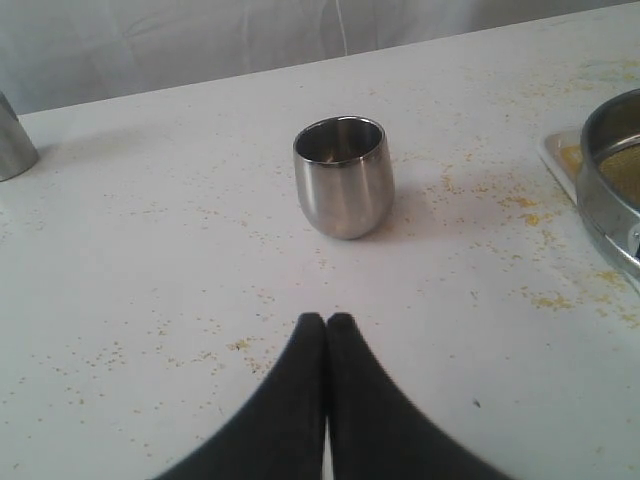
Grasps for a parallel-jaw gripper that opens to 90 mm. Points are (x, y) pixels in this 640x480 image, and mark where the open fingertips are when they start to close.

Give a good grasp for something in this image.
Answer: [[283, 183], [403, 165]]

